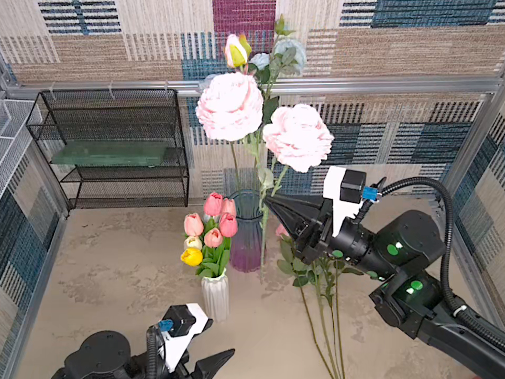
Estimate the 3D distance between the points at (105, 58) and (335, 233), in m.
0.707
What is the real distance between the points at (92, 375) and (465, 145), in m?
1.114
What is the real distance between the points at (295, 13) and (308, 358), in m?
0.756
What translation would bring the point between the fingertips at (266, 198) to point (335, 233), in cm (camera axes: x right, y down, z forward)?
8.8, 5.0, -4.0
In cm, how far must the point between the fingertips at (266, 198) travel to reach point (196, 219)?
20.6
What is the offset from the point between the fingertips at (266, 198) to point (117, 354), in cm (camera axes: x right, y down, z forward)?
-18.0, 19.1, -11.3
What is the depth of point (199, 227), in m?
0.746
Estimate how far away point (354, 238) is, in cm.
54.6
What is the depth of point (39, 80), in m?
0.950
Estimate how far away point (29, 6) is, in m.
0.821
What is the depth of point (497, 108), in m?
0.993
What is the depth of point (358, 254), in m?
0.558
